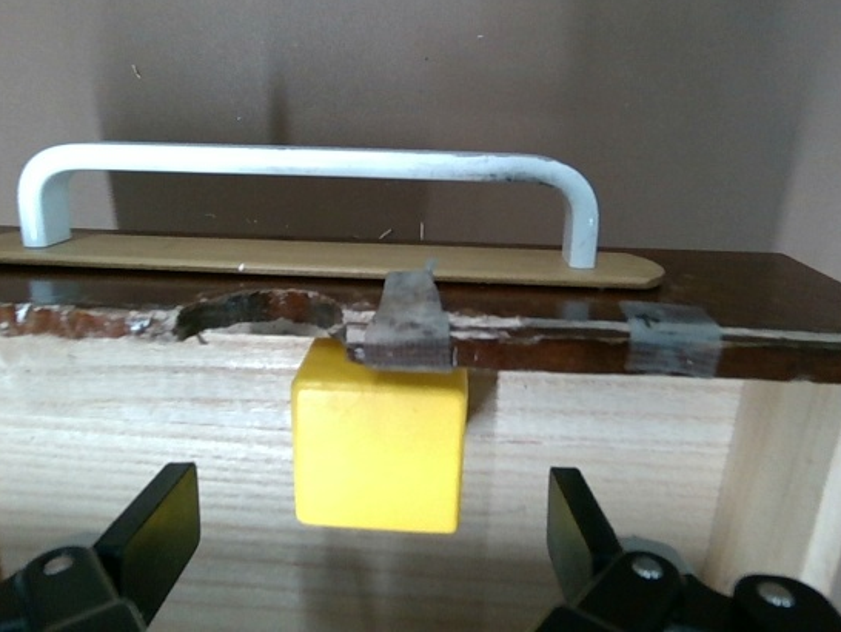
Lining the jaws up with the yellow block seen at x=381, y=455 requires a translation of 0 millimetres right and 6 millimetres up.
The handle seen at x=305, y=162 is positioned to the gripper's left.
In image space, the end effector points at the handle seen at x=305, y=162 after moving up.
